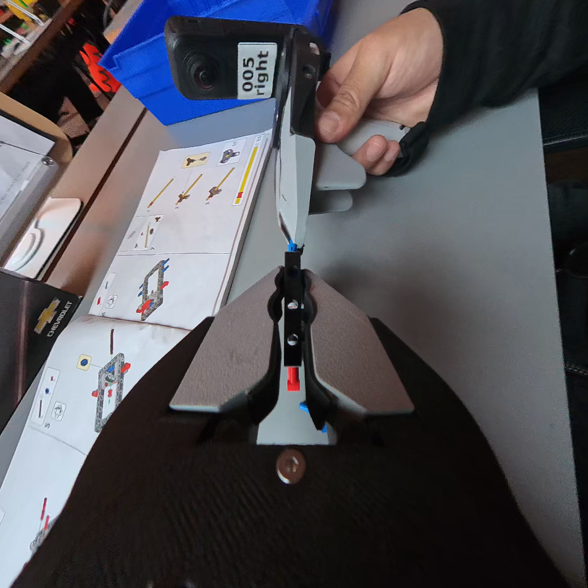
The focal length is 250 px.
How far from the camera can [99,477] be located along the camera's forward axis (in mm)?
52

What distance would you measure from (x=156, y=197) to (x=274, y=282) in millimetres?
323

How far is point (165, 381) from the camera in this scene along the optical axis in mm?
71

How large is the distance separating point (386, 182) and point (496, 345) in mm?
159

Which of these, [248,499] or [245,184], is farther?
[245,184]

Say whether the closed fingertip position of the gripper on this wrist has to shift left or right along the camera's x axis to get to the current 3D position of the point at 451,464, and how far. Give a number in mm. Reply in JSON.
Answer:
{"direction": "right", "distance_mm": 34}

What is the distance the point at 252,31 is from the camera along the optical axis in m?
0.177

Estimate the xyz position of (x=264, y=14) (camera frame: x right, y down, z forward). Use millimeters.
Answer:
(-31, -295, 260)

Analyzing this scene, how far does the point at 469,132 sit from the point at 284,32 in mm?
173

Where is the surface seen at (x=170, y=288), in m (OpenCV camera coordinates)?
(-0.133, -0.006, 0.267)

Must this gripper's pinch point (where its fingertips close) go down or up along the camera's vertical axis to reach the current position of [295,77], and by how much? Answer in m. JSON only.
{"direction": "up", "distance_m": 0.109}

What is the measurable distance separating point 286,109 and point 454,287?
0.555 ft

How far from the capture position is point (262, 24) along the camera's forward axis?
0.599 feet

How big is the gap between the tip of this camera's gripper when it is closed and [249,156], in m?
0.227

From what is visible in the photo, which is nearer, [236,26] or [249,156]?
[236,26]

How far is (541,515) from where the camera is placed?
0.403 ft

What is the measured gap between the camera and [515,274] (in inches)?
6.52

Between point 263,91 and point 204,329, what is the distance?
223mm

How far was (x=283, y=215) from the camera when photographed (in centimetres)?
15.4

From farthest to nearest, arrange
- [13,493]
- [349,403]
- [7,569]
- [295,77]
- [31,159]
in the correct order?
[31,159] → [13,493] → [7,569] → [295,77] → [349,403]

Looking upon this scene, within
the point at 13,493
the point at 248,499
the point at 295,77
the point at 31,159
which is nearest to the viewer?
the point at 248,499

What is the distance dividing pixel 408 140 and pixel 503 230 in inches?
3.88

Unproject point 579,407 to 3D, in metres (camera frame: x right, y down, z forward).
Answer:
(0.178, 0.071, 0.154)

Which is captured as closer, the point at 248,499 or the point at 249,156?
the point at 248,499

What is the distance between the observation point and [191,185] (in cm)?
32.9

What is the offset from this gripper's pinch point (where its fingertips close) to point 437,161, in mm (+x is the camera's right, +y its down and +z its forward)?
(127, -103, 66)

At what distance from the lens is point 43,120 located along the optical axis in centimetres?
36.8
